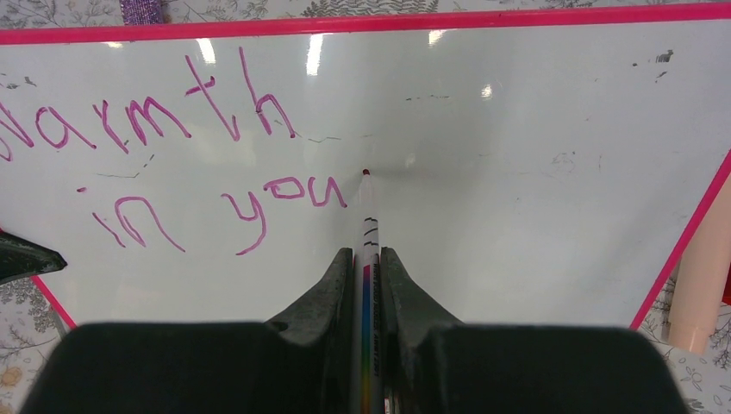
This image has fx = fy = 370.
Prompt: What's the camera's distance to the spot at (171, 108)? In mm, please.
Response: 180 millimetres

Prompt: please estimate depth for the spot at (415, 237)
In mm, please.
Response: 215 millimetres

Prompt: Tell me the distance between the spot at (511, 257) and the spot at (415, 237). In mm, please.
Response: 59 millimetres

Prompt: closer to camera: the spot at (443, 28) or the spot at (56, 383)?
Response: The spot at (56, 383)

